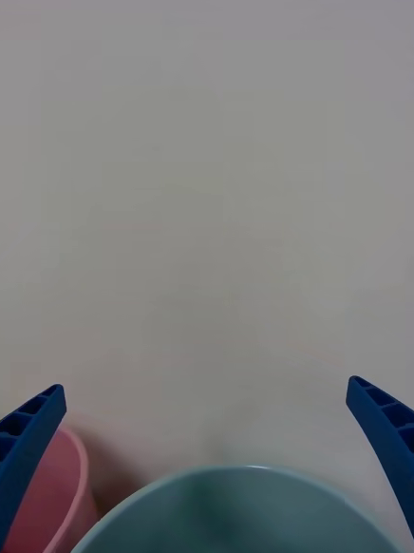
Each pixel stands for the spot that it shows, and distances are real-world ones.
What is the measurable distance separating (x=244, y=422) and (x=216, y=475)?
0.110ft

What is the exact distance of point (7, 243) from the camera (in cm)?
24.2

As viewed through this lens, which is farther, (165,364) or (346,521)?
(165,364)

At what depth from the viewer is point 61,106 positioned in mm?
216

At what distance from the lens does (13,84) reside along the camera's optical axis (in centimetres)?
22.3

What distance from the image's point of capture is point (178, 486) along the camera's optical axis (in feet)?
0.680

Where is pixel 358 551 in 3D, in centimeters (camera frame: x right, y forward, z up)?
(7.3, 17.5, -13.2)

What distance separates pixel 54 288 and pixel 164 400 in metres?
0.099

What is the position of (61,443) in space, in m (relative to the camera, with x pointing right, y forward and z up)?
(-0.102, 0.256, -0.117)

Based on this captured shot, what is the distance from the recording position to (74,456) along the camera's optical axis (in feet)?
0.822

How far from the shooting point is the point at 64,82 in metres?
0.213

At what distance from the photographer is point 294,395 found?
0.667 feet

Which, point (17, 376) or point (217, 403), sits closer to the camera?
point (217, 403)

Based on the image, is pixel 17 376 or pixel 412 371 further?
pixel 17 376

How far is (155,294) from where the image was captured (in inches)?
8.58

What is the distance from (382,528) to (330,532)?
2.7cm

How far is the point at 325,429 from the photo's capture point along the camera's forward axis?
202 millimetres

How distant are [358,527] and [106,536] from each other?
126mm

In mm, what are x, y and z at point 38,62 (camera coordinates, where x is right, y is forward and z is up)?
(-98, 217, 124)

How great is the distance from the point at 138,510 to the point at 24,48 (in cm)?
27.1

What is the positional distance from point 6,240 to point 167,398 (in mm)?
146
